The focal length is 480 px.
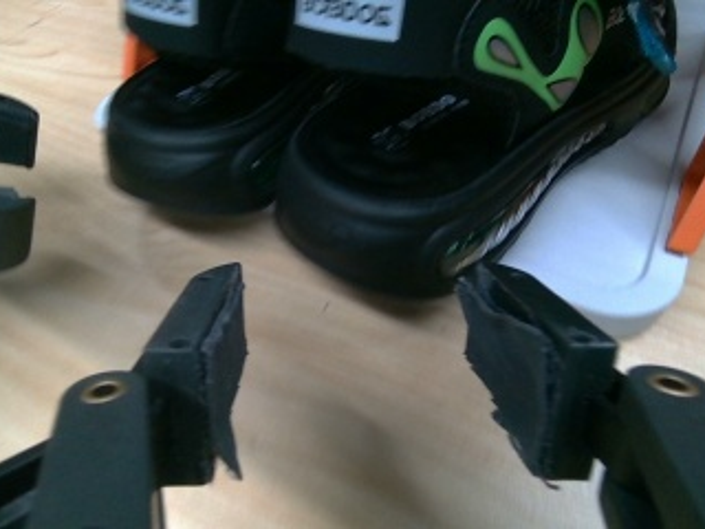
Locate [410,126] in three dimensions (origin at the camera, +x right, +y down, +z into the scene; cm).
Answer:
(1.7, -4.1, 14.3)

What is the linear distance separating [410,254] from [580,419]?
0.200ft

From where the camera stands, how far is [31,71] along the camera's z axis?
26.3 cm

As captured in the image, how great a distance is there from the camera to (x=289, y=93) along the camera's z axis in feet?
0.517

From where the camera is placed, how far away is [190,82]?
0.165 metres

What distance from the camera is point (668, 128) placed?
0.188 meters

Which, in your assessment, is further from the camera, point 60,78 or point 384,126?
point 60,78

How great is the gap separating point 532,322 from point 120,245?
15.6 centimetres

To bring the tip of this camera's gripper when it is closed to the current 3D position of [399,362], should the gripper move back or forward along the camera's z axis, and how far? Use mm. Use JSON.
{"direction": "forward", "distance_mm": 33}

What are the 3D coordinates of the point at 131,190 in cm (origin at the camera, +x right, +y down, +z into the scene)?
(-7.6, -2.5, 15.9)

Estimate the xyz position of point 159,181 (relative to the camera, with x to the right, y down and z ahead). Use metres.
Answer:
(-0.062, -0.027, 0.150)

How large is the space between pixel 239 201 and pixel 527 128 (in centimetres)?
8.9

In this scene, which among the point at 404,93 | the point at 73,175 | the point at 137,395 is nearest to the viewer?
the point at 137,395

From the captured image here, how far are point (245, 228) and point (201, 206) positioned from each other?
0.029 m

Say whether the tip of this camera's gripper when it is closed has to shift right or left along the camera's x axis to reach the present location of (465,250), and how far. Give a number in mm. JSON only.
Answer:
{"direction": "right", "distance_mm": 29}

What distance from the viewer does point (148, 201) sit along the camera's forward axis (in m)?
0.159

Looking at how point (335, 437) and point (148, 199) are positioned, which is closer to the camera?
point (335, 437)

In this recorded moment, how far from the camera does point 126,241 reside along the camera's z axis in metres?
0.180

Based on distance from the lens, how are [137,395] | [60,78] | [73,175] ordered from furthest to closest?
1. [60,78]
2. [73,175]
3. [137,395]

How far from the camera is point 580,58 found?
131 millimetres

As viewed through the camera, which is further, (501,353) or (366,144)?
(366,144)

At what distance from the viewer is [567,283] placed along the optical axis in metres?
0.147

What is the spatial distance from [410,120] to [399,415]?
8.6 cm

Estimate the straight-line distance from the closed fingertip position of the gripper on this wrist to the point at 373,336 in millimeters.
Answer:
42

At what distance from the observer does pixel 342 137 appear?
141mm

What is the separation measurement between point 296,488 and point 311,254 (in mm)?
63

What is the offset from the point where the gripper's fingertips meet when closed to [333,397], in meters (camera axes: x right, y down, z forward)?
(-0.006, 0.032, 0.027)
